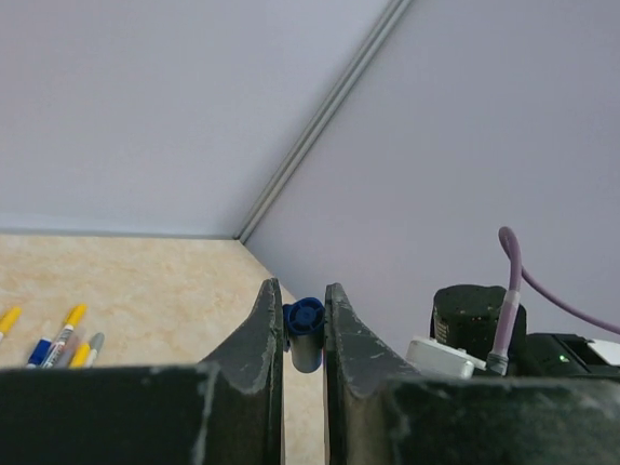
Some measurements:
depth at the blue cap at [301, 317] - 5 inches
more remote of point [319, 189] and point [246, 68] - point [319, 189]
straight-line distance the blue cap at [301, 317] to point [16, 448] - 4 inches
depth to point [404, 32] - 35 inches
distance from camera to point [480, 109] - 32 inches
